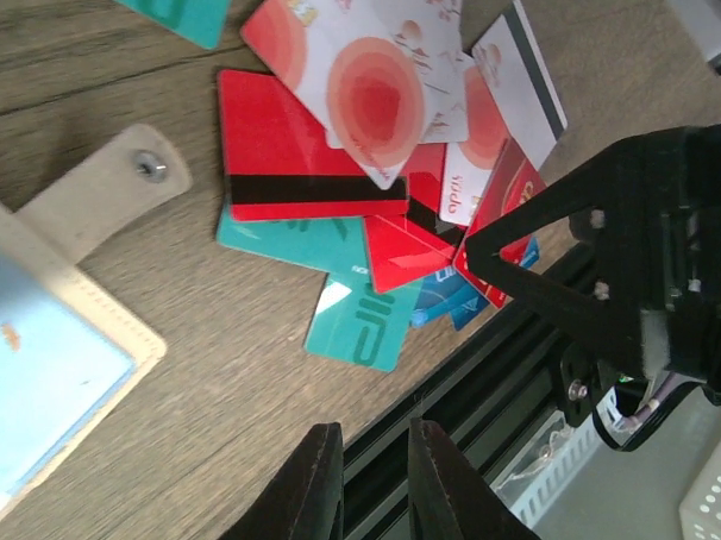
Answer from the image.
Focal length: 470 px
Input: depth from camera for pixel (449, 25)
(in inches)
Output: around 8.9 in
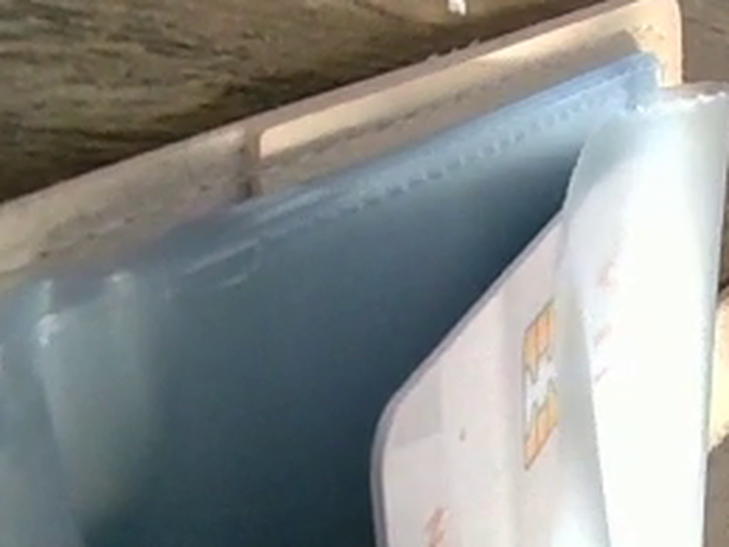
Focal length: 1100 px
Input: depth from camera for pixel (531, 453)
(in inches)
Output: around 3.4 in
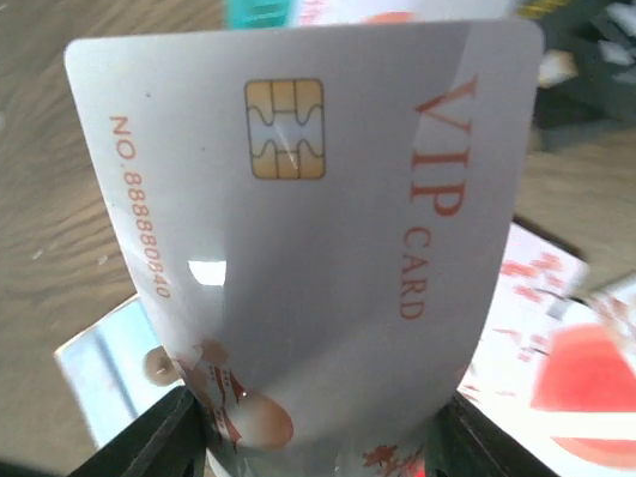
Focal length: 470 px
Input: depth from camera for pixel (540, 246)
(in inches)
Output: around 6.7 in
